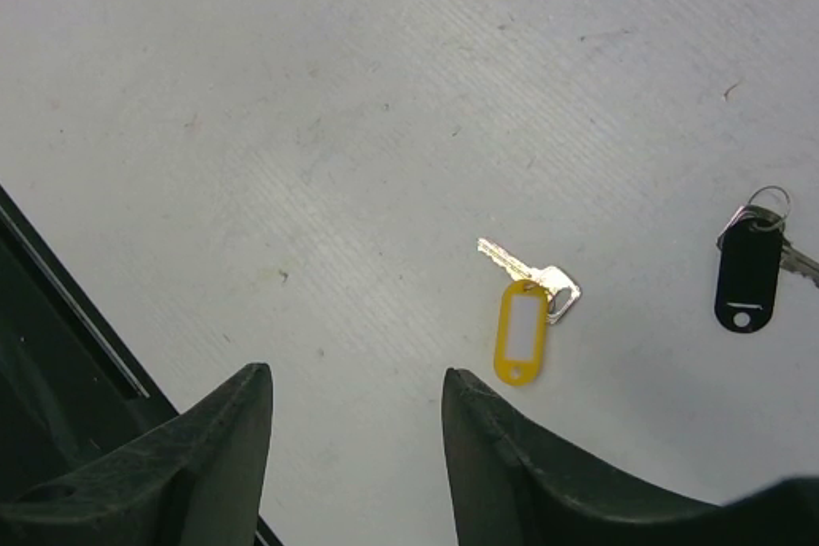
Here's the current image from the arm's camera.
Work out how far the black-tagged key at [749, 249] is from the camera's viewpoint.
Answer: 26.0 cm
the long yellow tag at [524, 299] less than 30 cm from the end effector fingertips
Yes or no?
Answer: Yes
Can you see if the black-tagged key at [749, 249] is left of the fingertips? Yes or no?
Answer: No
